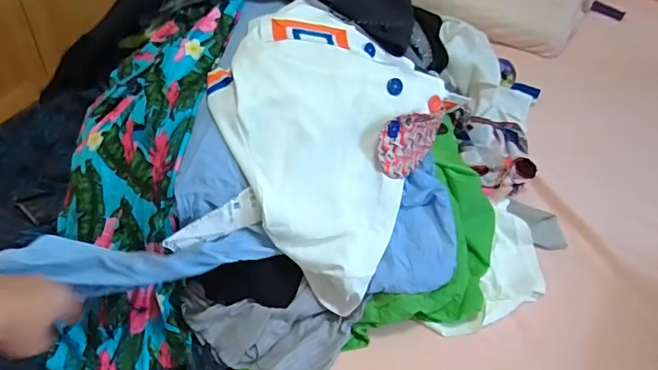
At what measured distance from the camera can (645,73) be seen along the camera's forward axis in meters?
1.654

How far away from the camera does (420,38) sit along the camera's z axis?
41.55 inches

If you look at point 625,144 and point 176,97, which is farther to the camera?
point 625,144

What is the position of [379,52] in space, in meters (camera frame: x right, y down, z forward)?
(0.080, -0.218, 0.852)

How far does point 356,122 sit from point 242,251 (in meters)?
0.245

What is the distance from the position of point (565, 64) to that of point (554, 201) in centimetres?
98.8

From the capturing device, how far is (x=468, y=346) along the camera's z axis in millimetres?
747

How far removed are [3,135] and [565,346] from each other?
105.8 centimetres

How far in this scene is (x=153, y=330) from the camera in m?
0.661

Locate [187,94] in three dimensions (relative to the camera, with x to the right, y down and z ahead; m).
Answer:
(-0.203, -0.126, 0.688)

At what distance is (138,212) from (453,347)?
1.642 ft

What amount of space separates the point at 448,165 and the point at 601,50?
1185 mm

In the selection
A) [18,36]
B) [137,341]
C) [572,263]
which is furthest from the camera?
[18,36]

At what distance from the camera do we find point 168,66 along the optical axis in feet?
2.355

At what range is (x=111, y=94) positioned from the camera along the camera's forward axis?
0.737 m

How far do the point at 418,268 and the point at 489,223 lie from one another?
0.219 metres

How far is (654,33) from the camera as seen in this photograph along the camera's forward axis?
64.34 inches

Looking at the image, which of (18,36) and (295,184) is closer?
(295,184)

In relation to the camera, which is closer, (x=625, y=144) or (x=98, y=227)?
(x=98, y=227)

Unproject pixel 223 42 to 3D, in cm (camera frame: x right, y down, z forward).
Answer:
(-16.6, -21.9, 76.6)

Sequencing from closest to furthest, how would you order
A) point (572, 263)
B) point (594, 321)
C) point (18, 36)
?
point (594, 321), point (572, 263), point (18, 36)

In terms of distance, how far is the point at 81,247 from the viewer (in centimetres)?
56.9

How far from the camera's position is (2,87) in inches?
62.32
